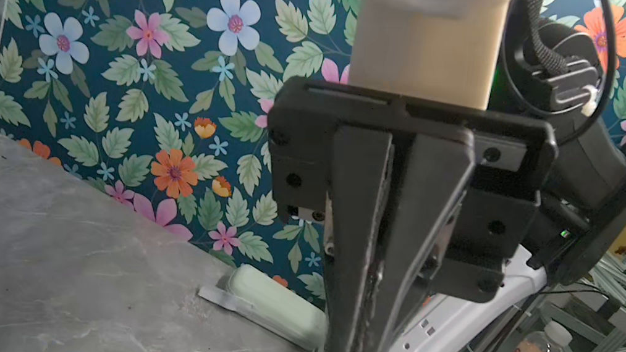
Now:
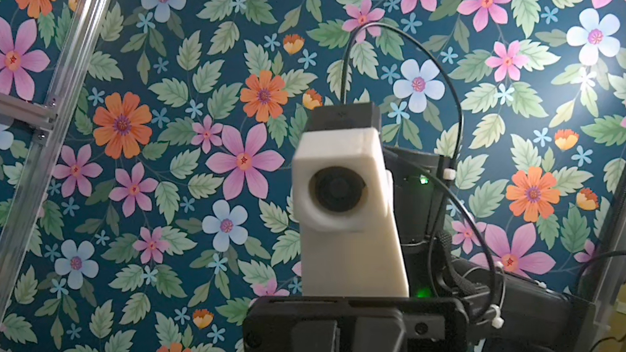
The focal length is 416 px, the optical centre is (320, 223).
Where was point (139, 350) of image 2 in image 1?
[138, 150]
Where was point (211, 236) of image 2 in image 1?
[216, 35]
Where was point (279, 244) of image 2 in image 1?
[294, 57]
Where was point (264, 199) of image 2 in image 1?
out of view
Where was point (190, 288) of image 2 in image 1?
[192, 93]
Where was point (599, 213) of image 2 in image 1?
out of view
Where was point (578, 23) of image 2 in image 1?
out of view
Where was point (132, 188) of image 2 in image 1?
out of view
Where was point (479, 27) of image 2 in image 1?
out of view
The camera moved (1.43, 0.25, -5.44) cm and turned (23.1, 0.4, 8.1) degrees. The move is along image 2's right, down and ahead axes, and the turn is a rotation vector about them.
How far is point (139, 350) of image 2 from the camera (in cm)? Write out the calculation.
Match in image 1: (138, 150)
Lens distortion: small, but non-square pixels can throw off triangulation
Depth ≈ 78.2 cm
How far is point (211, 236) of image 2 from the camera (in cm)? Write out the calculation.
Match in image 1: (216, 35)
Lens distortion: small, but non-square pixels can throw off triangulation
Depth ≈ 76.9 cm
